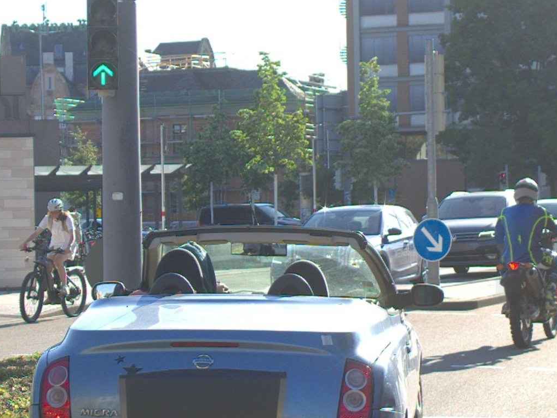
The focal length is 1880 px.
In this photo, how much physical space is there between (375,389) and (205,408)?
2.33ft

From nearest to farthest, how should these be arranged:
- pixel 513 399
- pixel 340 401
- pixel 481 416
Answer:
pixel 340 401
pixel 481 416
pixel 513 399

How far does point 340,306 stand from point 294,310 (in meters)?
0.79

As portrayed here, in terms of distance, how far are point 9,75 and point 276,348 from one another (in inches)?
2571

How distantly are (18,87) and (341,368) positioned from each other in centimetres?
6537

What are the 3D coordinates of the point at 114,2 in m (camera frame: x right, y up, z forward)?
(-1.38, 1.73, 15.84)

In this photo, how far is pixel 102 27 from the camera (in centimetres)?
1588

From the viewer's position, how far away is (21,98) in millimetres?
72110

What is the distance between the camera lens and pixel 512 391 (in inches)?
602

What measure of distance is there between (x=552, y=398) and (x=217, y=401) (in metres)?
7.49

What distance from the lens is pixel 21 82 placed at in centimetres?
7212

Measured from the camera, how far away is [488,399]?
48.6 feet

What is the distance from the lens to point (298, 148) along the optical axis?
54.4 m

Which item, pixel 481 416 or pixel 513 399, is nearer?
pixel 481 416

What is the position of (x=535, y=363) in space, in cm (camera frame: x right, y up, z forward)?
(243, -145, 1786)

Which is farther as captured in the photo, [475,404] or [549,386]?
[549,386]

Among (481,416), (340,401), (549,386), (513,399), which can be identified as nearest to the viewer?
(340,401)

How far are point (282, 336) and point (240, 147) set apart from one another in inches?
2213

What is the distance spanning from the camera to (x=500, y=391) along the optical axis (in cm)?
1528

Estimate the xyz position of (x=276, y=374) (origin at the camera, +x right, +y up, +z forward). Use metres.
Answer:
(-0.01, -0.68, 7.76)

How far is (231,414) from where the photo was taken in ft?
25.3

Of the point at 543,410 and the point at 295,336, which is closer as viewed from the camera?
the point at 295,336

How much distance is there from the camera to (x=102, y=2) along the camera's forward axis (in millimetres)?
15896
